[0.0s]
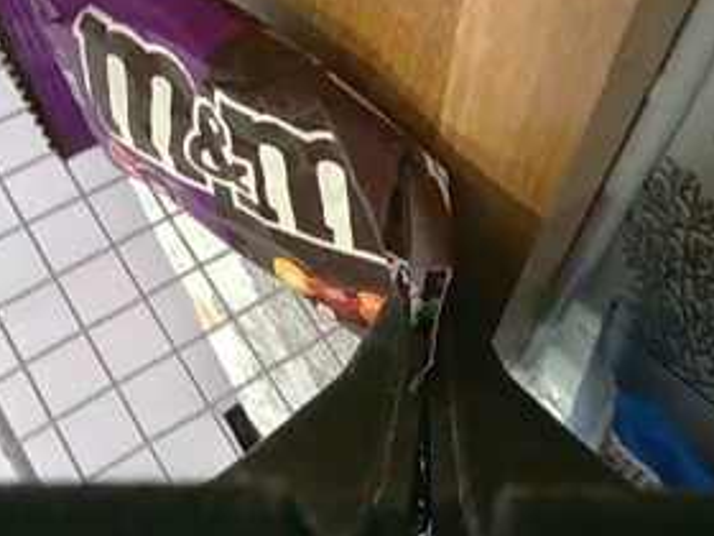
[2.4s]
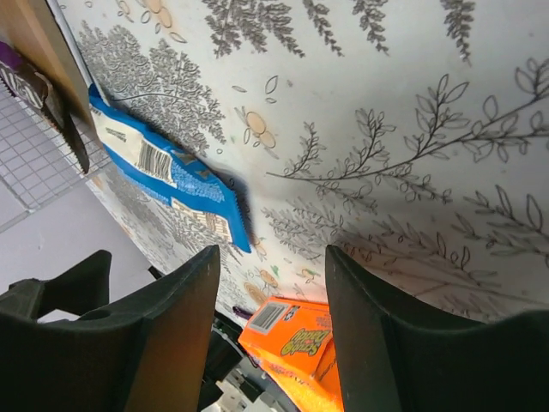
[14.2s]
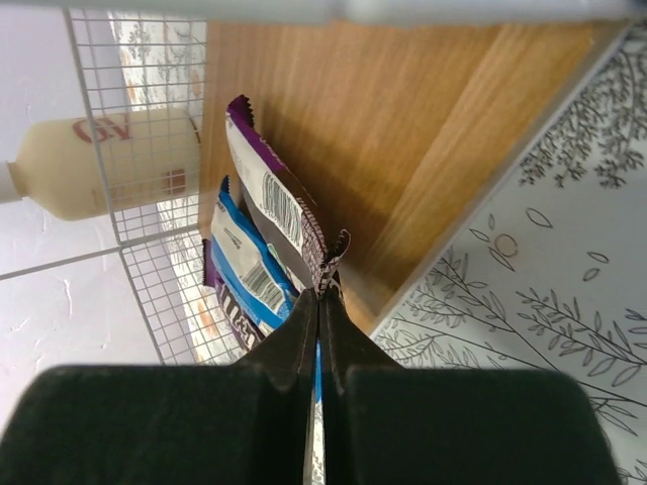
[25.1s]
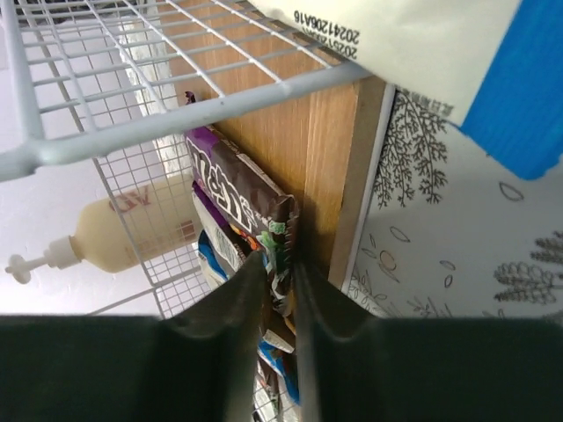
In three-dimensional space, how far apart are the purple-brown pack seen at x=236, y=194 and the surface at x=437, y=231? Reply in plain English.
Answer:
The vector from the purple-brown pack seen at x=236, y=194 to the surface at x=437, y=231 has a length of 8.5 centimeters.
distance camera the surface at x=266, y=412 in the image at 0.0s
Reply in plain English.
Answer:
Looking through the camera, the surface at x=266, y=412 in the image at 0.0s is about 55.8 centimeters away.
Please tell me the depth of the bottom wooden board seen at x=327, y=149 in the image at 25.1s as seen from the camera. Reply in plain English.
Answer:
The scene depth at the bottom wooden board seen at x=327, y=149 in the image at 25.1s is 10.3 centimeters.
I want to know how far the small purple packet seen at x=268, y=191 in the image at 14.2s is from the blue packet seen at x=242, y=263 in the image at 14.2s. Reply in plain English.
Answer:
The 3D distance between the small purple packet seen at x=268, y=191 in the image at 14.2s and the blue packet seen at x=242, y=263 in the image at 14.2s comes to 6.8 centimeters.
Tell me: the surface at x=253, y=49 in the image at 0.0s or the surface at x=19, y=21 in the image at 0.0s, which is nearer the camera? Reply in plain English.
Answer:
The surface at x=253, y=49 in the image at 0.0s and the surface at x=19, y=21 in the image at 0.0s differ in depth, and the closer of them is the surface at x=253, y=49 in the image at 0.0s.
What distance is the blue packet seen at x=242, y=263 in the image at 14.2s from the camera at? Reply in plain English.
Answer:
As far as I can tell, the blue packet seen at x=242, y=263 in the image at 14.2s is 23.3 centimeters from the camera.
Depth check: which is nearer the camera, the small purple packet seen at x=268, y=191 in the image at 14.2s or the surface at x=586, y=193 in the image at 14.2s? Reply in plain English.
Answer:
Between the small purple packet seen at x=268, y=191 in the image at 14.2s and the surface at x=586, y=193 in the image at 14.2s, the one that comes first in depth is the surface at x=586, y=193 in the image at 14.2s.
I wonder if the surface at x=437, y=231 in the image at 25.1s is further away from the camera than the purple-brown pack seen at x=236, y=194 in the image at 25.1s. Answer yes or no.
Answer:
no
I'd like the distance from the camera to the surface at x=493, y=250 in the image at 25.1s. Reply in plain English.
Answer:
The estimated depth of the surface at x=493, y=250 in the image at 25.1s from the camera is 8.1 centimeters.
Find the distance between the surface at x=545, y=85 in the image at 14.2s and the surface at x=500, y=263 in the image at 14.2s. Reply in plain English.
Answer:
The surface at x=545, y=85 in the image at 14.2s and the surface at x=500, y=263 in the image at 14.2s sit about 5.7 centimeters from each other.
